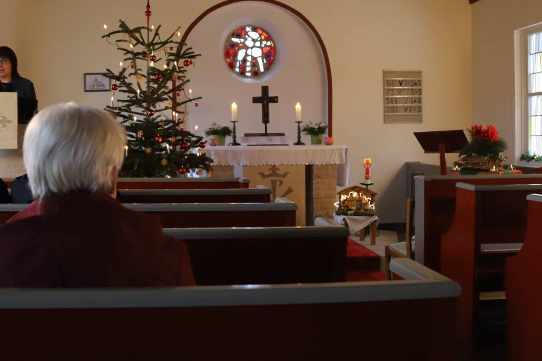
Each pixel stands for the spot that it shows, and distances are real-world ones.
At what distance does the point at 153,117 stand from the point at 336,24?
4457 millimetres

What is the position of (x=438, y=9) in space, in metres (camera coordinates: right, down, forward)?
(2.27, -2.32, 9.20)

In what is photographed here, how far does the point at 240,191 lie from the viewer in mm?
2834

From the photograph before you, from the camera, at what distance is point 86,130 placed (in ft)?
4.34

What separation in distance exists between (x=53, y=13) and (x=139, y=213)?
7.79 m

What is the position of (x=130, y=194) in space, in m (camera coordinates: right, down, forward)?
(-0.62, 0.06, 3.03)

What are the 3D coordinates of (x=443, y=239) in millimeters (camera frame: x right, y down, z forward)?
(902, 306, 3660)

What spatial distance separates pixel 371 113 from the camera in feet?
30.1

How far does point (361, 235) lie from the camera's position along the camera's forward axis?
7.54 meters

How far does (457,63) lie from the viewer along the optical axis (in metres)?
9.30

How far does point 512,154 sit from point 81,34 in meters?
5.53

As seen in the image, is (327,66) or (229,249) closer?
(229,249)

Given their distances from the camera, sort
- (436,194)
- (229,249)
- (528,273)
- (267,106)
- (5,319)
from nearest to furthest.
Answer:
(5,319)
(229,249)
(528,273)
(436,194)
(267,106)

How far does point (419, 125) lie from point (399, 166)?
2.06 feet

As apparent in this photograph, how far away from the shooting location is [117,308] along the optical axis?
3.46 feet

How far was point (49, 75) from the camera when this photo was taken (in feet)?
27.7

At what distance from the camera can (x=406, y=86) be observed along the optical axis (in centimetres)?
923

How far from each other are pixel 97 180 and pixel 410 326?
63 centimetres

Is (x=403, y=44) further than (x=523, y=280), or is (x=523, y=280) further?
(x=403, y=44)

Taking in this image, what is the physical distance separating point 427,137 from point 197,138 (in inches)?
68.2

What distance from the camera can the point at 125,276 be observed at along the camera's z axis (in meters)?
1.21

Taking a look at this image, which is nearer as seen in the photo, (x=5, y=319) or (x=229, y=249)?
(x=5, y=319)

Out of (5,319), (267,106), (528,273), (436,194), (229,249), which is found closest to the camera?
(5,319)
